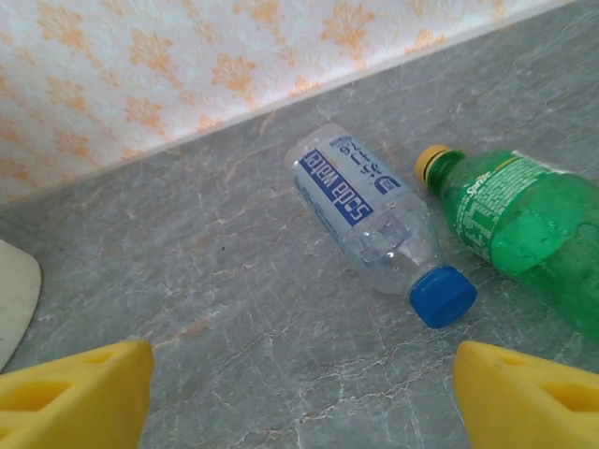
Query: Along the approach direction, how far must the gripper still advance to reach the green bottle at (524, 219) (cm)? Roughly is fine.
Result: approx. 9 cm
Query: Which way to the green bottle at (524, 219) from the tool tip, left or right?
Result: right
